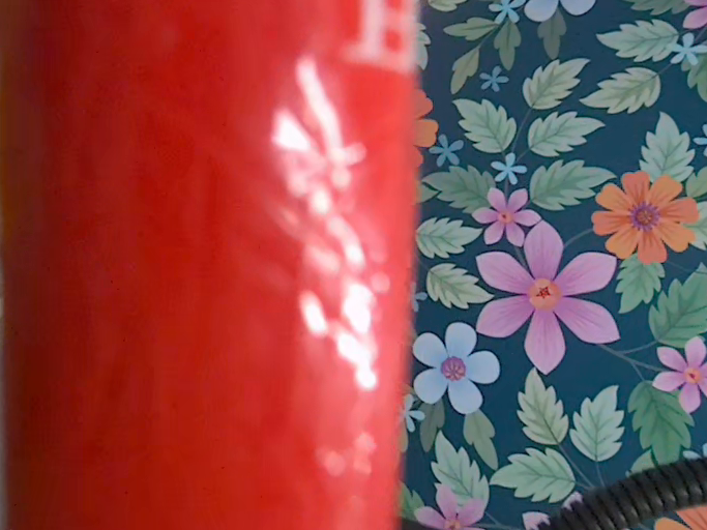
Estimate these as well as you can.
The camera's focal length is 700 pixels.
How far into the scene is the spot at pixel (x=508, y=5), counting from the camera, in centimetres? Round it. 85 cm.
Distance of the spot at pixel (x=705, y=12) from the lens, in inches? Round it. I'd say 31 in.
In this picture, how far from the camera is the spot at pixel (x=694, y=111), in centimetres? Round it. 78 cm or so.
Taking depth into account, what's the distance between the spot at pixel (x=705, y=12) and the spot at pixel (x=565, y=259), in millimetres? About 275 mm, straight-line.
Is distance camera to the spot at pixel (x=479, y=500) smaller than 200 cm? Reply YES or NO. YES
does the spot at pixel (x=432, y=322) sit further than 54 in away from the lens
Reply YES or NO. NO
